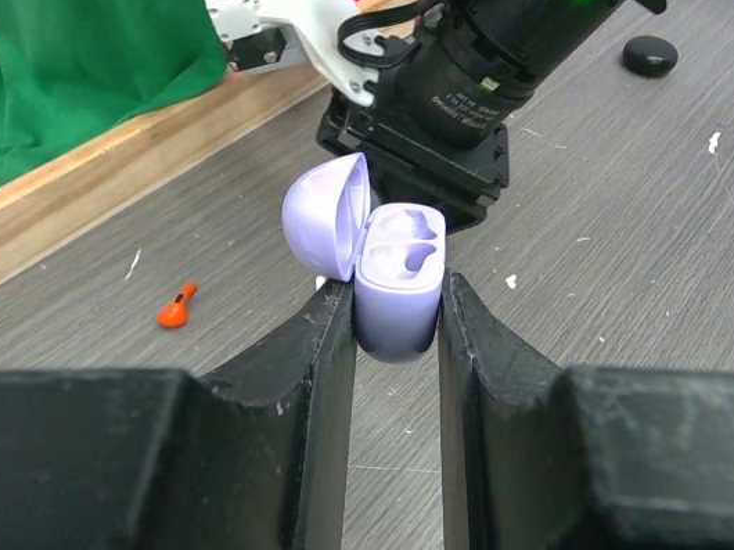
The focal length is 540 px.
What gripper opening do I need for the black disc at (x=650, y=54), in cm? 4.8 centimeters
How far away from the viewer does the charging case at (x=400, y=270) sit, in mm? 126 millimeters
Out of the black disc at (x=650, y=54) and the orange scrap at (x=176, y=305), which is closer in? the orange scrap
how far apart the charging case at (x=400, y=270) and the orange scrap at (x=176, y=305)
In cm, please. 22.8 centimeters
